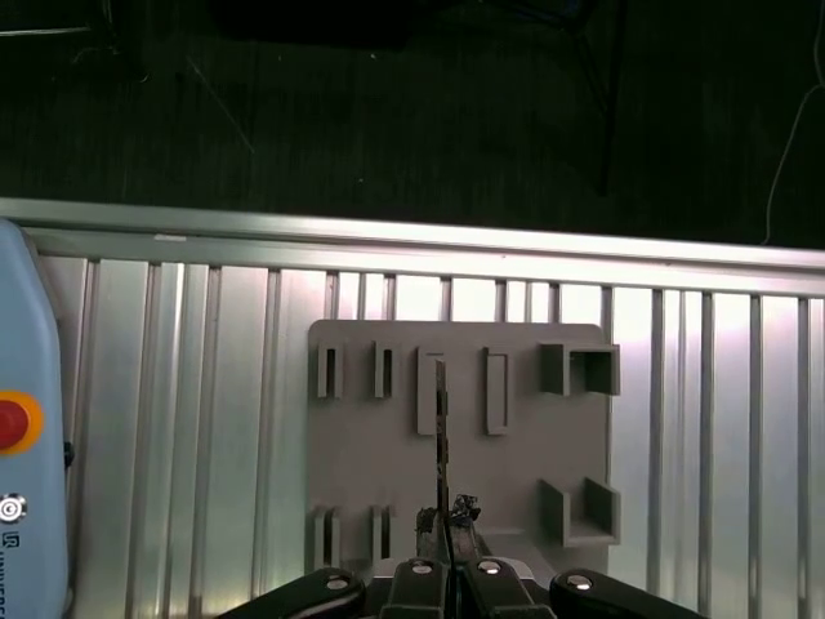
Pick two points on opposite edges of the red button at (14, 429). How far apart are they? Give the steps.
Physical size ≈ 2.4 cm
Edges: (14, 402), (14, 445)
Size in pixels = 445 - 402 = 43 px
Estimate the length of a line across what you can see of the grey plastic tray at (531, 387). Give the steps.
Physical size ≈ 20.8 cm
Edges: (308, 447), (607, 453)
Size in pixels = sqrt((607 - 308)^2 + (453 - 447)^2) = 299 px
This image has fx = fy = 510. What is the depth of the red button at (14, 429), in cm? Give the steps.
Distance = focal length * physical size / size in pixels = 510 * 2.4 / 43 = 28.5 cm
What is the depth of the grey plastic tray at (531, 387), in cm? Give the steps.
Distance = focal length * physical size / size in pixels = 510 * 20.8 / 299 = 35.5 cm
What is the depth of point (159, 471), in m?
0.334
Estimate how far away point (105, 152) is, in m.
1.124
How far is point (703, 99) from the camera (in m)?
1.274
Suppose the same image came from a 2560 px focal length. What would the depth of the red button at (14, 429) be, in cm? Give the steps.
Distance = focal length * physical size / size in pixels = 2560 * 2.4 / 43 = 142.9 cm
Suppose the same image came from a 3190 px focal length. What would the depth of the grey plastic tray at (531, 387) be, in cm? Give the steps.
Distance = focal length * physical size / size in pixels = 3190 * 20.8 / 299 = 221.9 cm
